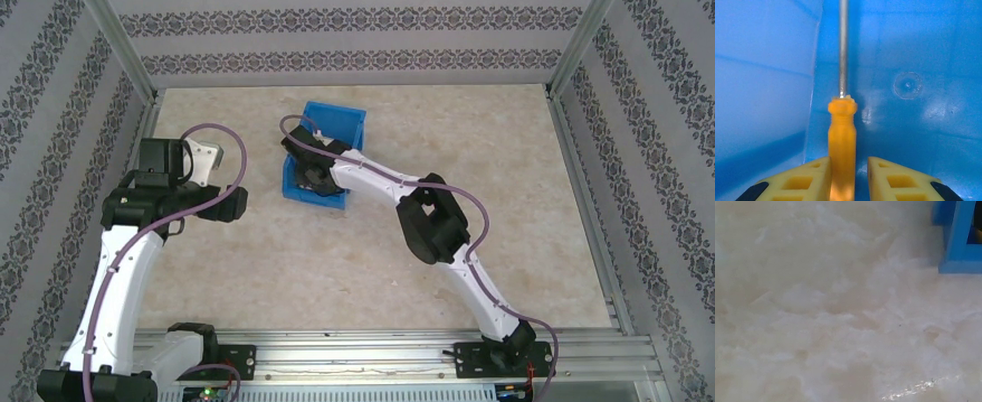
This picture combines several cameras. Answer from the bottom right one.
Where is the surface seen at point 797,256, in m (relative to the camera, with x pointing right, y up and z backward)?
(-0.049, 0.043, -0.344)

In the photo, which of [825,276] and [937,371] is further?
[825,276]

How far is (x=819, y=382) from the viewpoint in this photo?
310 mm

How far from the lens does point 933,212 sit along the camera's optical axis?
0.334 m

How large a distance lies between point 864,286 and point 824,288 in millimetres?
38

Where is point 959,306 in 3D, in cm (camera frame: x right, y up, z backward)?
(10.6, -0.5, -32.4)

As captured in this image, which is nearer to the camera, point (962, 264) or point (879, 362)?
point (962, 264)

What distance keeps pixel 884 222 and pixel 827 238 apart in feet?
0.194

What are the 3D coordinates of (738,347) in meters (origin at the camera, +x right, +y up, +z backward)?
(-0.102, -0.043, -0.322)

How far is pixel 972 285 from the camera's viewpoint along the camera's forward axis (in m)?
0.329

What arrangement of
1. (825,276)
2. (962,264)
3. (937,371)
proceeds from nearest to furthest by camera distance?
(962,264)
(937,371)
(825,276)

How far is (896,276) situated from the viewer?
1.097ft

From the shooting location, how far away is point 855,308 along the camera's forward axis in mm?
327

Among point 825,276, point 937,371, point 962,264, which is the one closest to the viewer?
point 962,264

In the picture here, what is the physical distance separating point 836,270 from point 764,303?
0.248 ft

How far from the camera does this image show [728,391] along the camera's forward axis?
31.1 cm

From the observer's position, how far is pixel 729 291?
1.105 ft

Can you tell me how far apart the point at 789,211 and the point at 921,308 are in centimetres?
16.4

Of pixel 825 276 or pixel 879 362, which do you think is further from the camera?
pixel 825 276

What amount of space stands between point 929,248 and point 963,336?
91 mm

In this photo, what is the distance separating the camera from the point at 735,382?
31.4 cm

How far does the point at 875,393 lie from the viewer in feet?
1.003

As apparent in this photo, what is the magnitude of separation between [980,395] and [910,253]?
0.487ft
